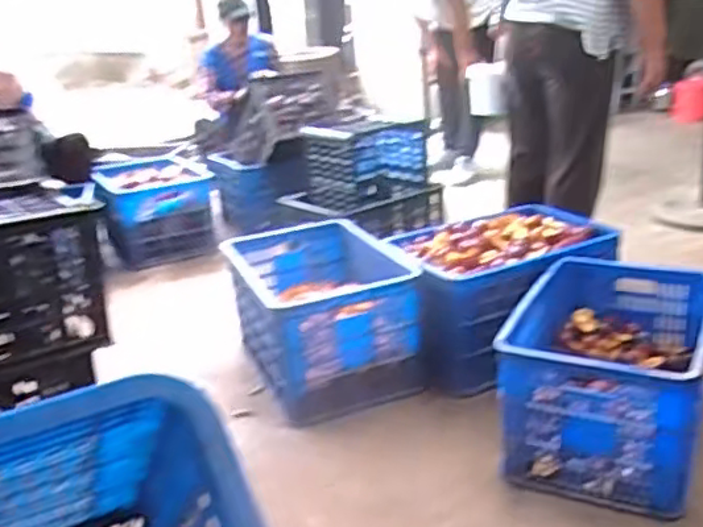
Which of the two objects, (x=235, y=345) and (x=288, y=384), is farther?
(x=235, y=345)

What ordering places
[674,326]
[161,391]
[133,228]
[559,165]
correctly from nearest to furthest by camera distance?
[161,391] < [674,326] < [559,165] < [133,228]

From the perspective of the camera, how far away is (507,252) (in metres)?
1.774

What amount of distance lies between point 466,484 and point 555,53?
1268mm

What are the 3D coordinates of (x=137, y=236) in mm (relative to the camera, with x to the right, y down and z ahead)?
(-812, -103, 2843)

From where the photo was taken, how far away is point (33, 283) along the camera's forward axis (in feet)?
4.734

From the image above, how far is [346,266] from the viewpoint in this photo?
2128 millimetres

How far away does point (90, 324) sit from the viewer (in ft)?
4.950

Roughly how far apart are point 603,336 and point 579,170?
628mm

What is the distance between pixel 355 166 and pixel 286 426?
1.057 m

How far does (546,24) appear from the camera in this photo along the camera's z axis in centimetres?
201.4

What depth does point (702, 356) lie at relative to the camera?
4.066 ft

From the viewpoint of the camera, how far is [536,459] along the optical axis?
1.380 metres

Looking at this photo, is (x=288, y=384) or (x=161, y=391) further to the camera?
(x=288, y=384)

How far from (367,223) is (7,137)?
1.277 meters

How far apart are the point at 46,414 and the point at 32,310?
1142 mm

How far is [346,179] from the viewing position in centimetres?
243.6

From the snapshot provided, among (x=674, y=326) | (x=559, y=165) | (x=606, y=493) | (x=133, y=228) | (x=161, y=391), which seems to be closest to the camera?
(x=161, y=391)

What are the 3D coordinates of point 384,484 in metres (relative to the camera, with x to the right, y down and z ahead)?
(0.067, 0.448, 1.486)

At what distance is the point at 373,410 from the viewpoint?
1724 mm

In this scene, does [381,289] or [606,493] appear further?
[381,289]

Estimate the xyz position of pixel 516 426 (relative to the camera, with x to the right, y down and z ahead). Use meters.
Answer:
(0.317, 0.313, 1.397)

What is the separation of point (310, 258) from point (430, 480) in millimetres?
817
